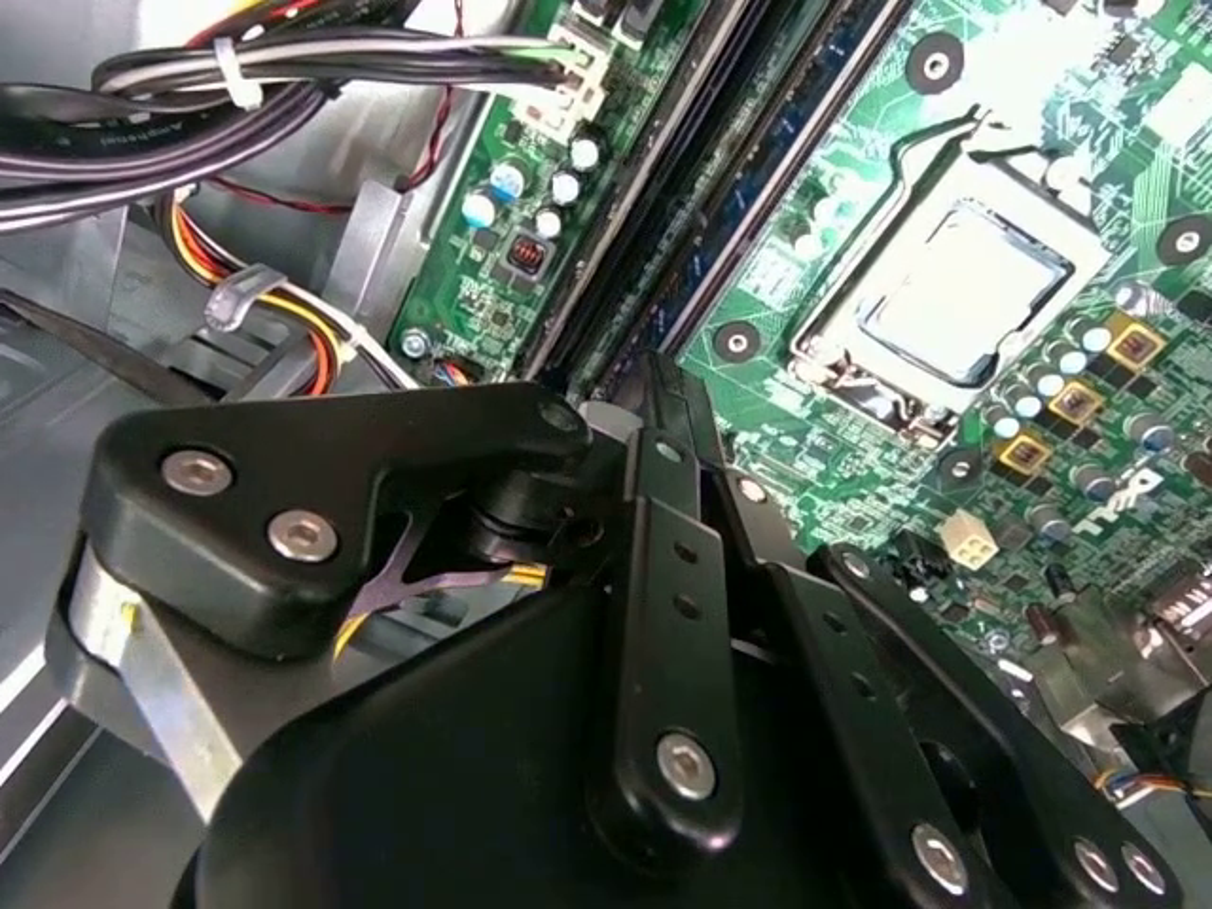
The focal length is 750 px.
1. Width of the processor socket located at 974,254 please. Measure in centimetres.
5 cm
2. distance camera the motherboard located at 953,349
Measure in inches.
7 in
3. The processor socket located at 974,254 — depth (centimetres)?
17 cm
